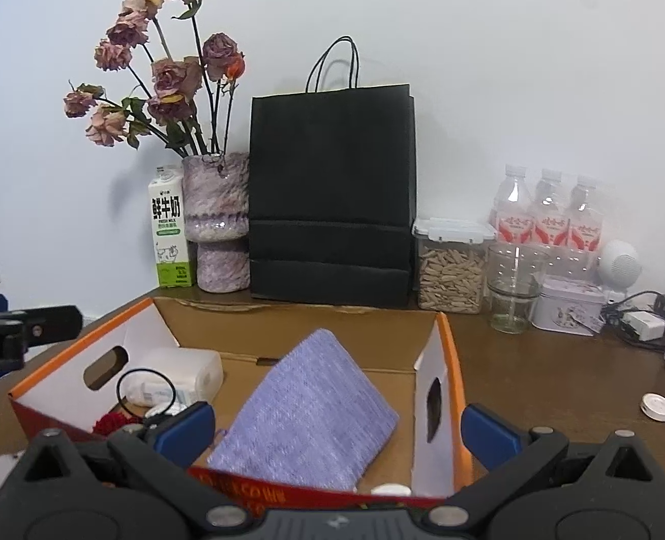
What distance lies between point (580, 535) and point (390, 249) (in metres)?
0.505

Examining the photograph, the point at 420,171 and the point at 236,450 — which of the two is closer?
the point at 236,450

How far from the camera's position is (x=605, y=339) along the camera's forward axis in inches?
17.14

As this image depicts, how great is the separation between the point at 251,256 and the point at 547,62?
23.62 inches

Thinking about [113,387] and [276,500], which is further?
[113,387]

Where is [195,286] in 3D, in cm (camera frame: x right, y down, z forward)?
(-26.4, 2.7, 69.7)

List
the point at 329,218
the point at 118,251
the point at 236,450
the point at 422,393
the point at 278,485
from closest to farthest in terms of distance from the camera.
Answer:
the point at 278,485
the point at 236,450
the point at 422,393
the point at 329,218
the point at 118,251

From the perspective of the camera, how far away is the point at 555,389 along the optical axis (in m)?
0.335

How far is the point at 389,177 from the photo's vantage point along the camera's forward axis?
0.512 meters

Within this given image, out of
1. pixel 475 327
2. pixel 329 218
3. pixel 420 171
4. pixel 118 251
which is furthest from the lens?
pixel 118 251

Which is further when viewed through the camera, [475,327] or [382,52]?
[382,52]

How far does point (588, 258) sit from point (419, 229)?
0.288 m

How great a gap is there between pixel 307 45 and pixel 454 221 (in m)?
0.411

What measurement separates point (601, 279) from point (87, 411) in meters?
0.714

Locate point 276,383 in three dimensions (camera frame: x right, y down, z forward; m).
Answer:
(-0.040, 0.080, 0.258)

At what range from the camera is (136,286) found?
86.5 centimetres

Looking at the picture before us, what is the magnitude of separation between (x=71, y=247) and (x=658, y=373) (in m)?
1.332

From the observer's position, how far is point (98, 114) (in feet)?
1.646

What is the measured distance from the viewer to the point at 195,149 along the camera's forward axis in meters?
0.587

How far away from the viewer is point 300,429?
0.237 m

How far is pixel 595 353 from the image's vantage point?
40.0 cm

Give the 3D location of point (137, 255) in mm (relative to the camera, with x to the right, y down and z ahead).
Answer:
(-475, -46, 839)

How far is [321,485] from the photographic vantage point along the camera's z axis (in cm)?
21.1
